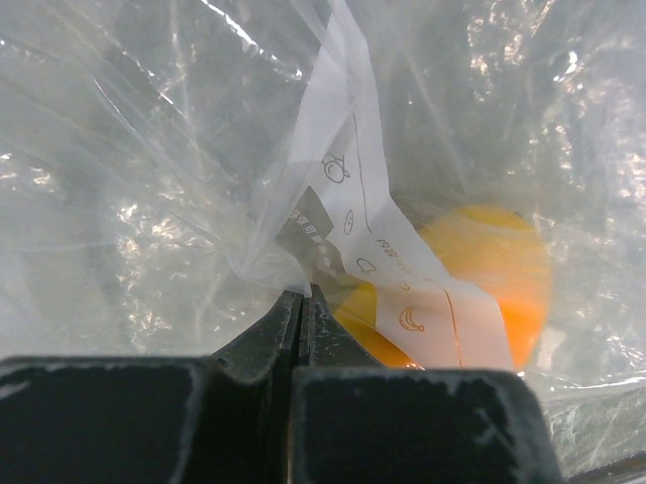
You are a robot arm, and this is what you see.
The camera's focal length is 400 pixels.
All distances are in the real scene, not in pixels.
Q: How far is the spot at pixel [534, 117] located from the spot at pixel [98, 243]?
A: About 18.4 cm, straight-line.
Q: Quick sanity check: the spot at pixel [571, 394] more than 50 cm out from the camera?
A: no
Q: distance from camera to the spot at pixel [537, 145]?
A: 16.8 cm, roughly.
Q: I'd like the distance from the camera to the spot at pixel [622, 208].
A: The depth is 18.9 cm.
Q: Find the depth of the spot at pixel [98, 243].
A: Maybe 15.4 cm.
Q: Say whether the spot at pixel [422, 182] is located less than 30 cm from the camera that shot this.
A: yes
